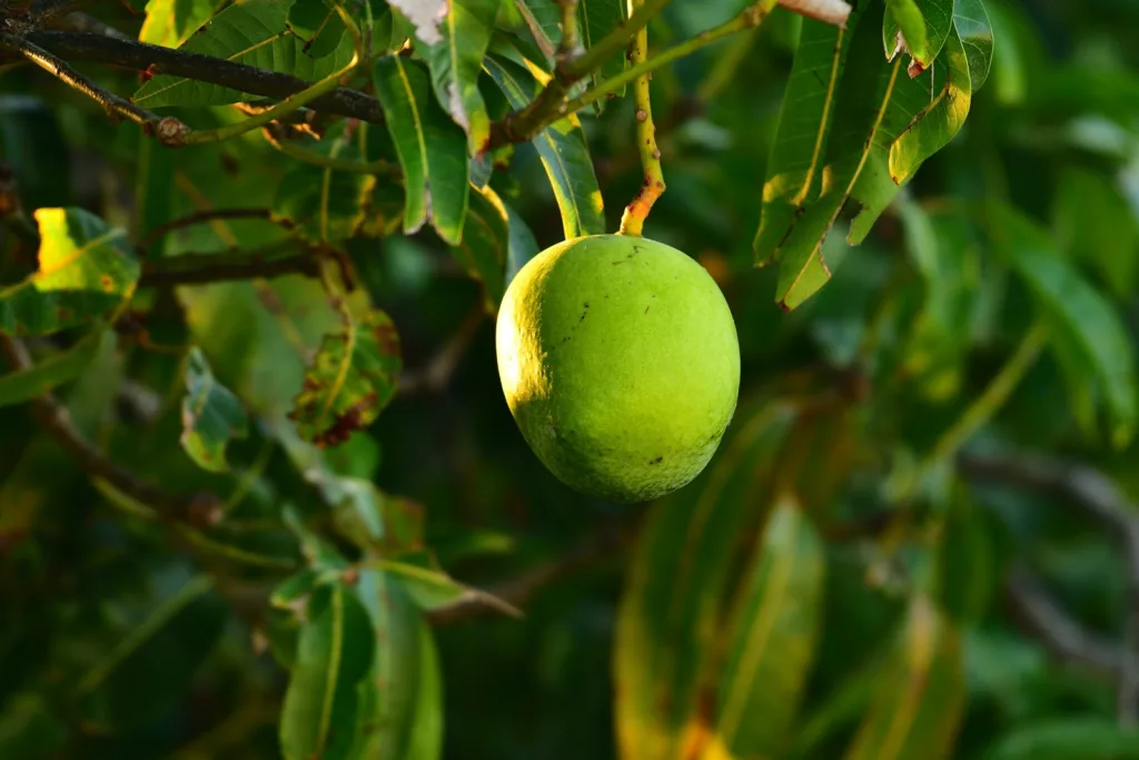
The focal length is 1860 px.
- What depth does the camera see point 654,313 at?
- around 65.6 centimetres
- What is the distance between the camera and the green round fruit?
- around 65.3 centimetres
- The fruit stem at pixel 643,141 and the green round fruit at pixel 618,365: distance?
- around 8.6 centimetres
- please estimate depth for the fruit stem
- around 67.9 centimetres
